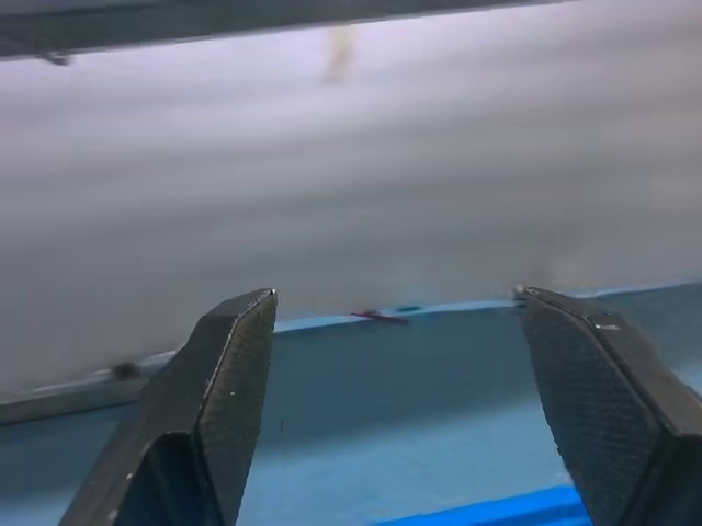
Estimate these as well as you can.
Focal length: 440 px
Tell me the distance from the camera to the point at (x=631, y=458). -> 6.5 centimeters.
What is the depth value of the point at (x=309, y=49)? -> 54.0 centimeters.
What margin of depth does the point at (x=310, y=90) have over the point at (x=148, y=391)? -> 48.8 centimeters.
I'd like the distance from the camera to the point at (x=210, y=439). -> 6.3 centimeters.
